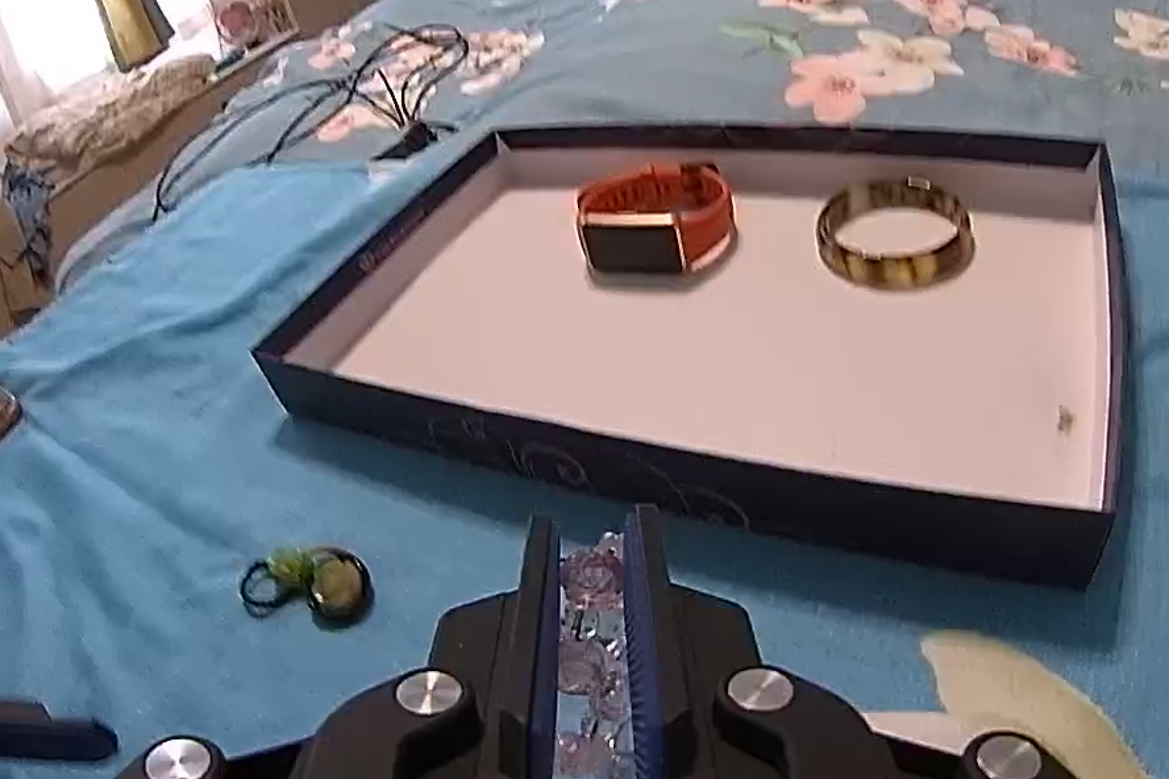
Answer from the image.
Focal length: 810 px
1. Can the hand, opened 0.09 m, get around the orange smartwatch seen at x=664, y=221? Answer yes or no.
Yes.
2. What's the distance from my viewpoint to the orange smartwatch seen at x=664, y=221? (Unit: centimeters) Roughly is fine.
31 cm.
